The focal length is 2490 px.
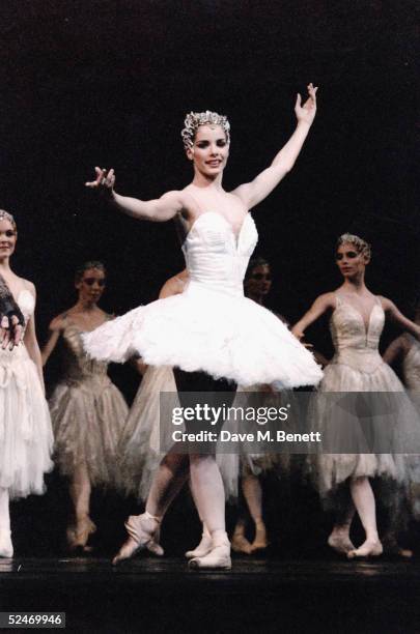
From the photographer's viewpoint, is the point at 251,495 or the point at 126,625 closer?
the point at 126,625

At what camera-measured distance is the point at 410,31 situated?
27.6 feet

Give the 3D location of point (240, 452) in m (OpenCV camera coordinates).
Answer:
(0.11, 0.48, 8.76)

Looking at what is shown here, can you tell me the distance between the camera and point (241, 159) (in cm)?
870

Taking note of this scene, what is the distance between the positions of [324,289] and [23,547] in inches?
58.9

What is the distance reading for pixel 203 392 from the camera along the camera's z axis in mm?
7672

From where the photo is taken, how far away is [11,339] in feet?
28.6

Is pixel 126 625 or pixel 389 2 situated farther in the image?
pixel 389 2

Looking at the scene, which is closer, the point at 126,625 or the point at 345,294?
the point at 126,625

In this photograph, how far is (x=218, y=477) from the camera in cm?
759

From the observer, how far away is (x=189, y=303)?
7.71 metres

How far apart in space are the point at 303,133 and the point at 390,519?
1.50m

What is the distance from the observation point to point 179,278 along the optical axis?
8742 millimetres

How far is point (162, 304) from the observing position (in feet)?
25.5

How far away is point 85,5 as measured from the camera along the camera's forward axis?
828 centimetres

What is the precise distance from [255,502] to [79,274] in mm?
1029

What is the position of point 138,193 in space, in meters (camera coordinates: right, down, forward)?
(-0.25, -0.43, 8.66)

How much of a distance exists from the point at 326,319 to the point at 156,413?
812mm

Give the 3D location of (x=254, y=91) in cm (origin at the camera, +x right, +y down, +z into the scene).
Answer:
(15, -78, 859)

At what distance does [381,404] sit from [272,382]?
1.48m

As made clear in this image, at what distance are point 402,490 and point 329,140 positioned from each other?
1.33 meters
